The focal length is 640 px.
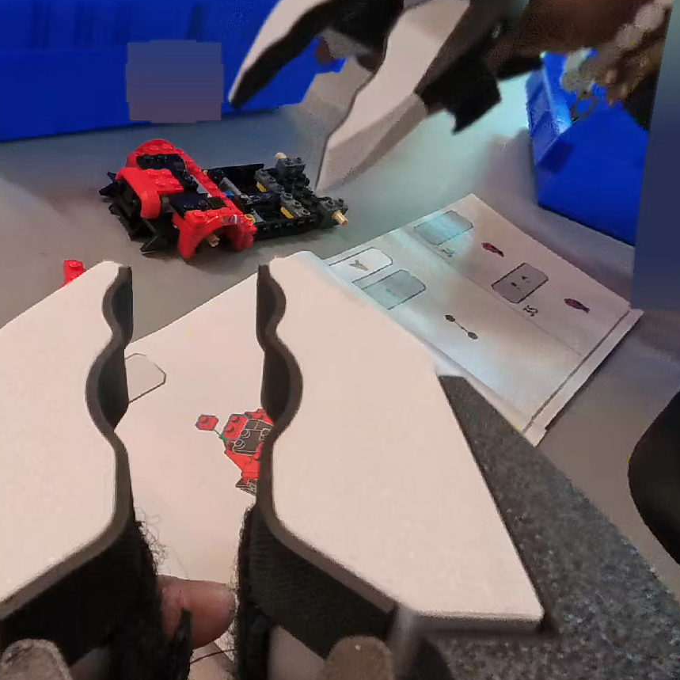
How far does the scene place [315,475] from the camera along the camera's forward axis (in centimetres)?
8.1

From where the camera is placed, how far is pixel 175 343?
243mm

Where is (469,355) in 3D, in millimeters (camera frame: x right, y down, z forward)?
(56, 7, 325)

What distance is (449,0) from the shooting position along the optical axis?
26.9 cm

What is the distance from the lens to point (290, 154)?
1.357 ft

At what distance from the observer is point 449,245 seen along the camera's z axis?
40.3cm

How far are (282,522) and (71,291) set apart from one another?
0.060 meters

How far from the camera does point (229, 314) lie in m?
0.262

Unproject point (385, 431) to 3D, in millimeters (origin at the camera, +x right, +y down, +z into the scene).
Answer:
(5, 12, 89)

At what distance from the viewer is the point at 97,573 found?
6.7cm

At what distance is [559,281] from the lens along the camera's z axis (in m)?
0.421

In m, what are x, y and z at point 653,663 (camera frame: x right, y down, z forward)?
(0.027, 0.030, 0.068)

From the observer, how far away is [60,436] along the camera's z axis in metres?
0.079
